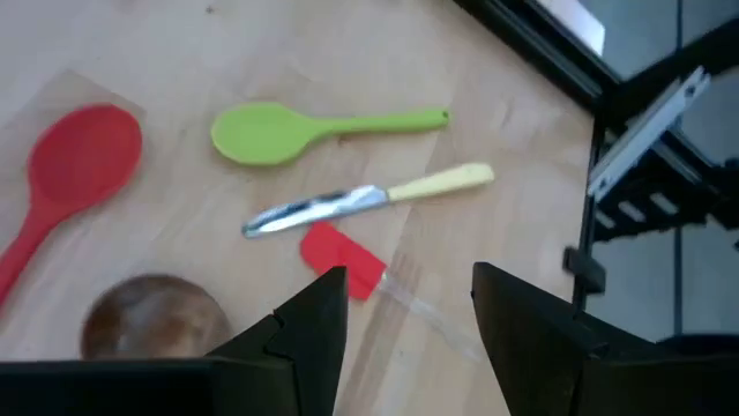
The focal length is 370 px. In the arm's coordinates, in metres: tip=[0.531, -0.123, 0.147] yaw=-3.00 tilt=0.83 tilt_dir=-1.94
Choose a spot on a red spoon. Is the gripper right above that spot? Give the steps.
Red spoon: at (64, 173)
Going straight down, the gripper lands at: (278, 313)
Offset right in the image ≈ -0.119 m
Offset up in the image ≈ 0.063 m
Image right, in the arm's axes = (cos(yaw), sin(yaw)) = (cos(-3.00), sin(-3.00)) = (-0.990, -0.141)
Image up, in the arm's axes = (-sin(yaw), cos(yaw)) = (0.141, -0.990)
Move = offset right × image right + offset up × image up = -0.119 × (-0.990, -0.141) + 0.063 × (0.141, -0.990) = (0.127, -0.046) m
New position = tip + move = (0.531, -0.123) + (0.127, -0.046) = (0.658, -0.169) m
Distance to move = √(0.127² + (-0.046)²) = 0.135 m
Lined up (within 0.02 m)? 0.135 ≥ 0.02, so no
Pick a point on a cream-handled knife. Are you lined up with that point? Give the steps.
Cream-handled knife: at (368, 199)
Going straight down, the gripper lands at: (278, 313)
Offset right in the image ≈ 0.058 m
Offset up in the image ≈ 0.083 m
Image right, in the arm's axes = (cos(yaw), sin(yaw)) = (cos(-3.00), sin(-3.00)) = (-0.990, -0.141)
Image up, in the arm's axes = (-sin(yaw), cos(yaw)) = (0.141, -0.990)
Move = offset right × image right + offset up × image up = 0.058 × (-0.990, -0.141) + 0.083 × (0.141, -0.990) = (-0.046, -0.090) m
New position = tip + move = (0.531, -0.123) + (-0.046, -0.090) = (0.485, -0.213) m
Distance to move = √((-0.046)² + (-0.090)²) = 0.101 m
Lined up (within 0.02 m)? 0.101 ≥ 0.02, so no
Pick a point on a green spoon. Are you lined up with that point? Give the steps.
Green spoon: at (312, 127)
Going straight down, the gripper lands at: (278, 313)
Offset right in the image ≈ 0.009 m
Offset up in the image ≈ 0.124 m
Image right, in the arm's axes = (cos(yaw), sin(yaw)) = (cos(-3.00), sin(-3.00)) = (-0.990, -0.141)
Image up, in the arm's axes = (-sin(yaw), cos(yaw)) = (0.141, -0.990)
Move = offset right × image right + offset up × image up = 0.009 × (-0.990, -0.141) + 0.124 × (0.141, -0.990) = (0.009, -0.124) m
New position = tip + move = (0.531, -0.123) + (0.009, -0.124) = (0.540, -0.247) m
Distance to move = √(0.009² + (-0.124)²) = 0.124 m
Lined up (within 0.02 m)? 0.124 ≥ 0.02, so no
